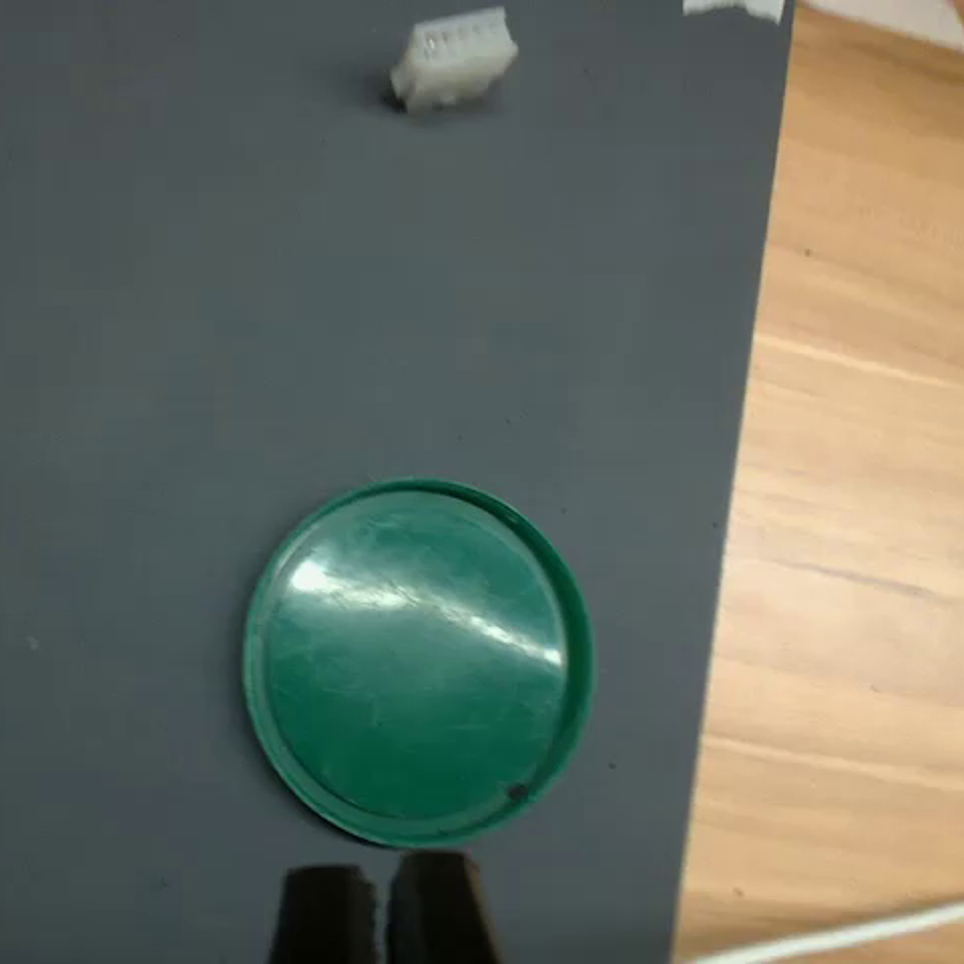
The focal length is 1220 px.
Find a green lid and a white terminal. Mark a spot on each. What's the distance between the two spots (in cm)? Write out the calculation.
Green lid: pixel (416, 657), depth ≈ 29.8 cm
White terminal: pixel (454, 59), depth ≈ 30.4 cm
Difference in the image plane ≈ 14.8 cm
Depth difference = 30.4 - 29.8 = 0.6 cm
Total distance = √(difference in the image plane² + depth difference²) = √(14.8² + 0.6²) = 14.8 cm
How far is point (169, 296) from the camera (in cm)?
30.3
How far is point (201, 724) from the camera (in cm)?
28.7
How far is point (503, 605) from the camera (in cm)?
30.4
